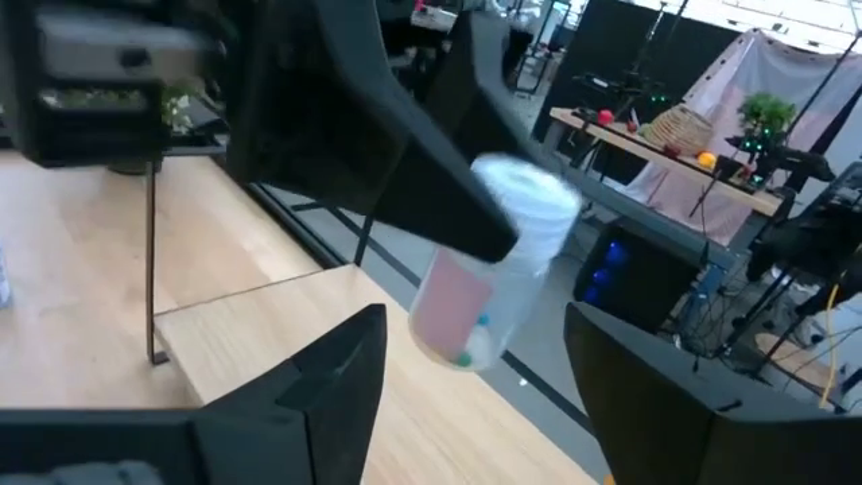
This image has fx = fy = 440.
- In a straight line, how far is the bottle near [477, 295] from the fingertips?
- 0.9 centimetres
